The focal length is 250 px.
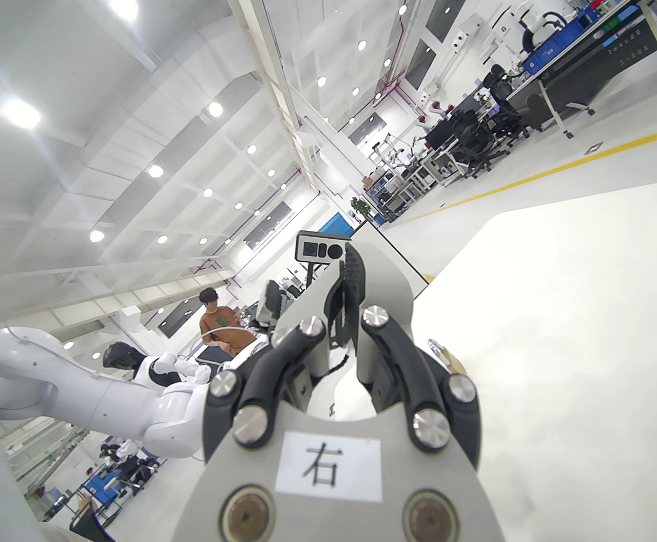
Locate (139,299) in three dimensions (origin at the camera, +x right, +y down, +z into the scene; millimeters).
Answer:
(-4058, 802, 4917)

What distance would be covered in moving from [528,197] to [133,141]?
4.43m

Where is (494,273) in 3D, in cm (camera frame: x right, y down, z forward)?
(29.5, 2.1, 43.3)

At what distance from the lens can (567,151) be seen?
7.674ft

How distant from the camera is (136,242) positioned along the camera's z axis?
421.0 cm

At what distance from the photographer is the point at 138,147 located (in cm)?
282.9

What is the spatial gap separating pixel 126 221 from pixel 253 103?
2919mm

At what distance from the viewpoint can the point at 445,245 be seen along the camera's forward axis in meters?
3.12

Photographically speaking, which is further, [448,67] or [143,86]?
[448,67]

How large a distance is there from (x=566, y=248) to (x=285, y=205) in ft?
22.32

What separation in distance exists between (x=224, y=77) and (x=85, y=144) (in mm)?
1832

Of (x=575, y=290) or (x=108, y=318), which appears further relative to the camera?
(x=108, y=318)

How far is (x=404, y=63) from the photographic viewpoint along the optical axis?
21.069ft

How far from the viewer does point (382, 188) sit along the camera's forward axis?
21.892 ft

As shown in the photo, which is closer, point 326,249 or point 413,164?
point 326,249

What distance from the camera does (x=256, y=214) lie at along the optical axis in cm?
667.0

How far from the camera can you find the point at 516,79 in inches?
146.44

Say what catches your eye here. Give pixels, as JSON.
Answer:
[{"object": "brass padlock", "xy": [451, 364]}]
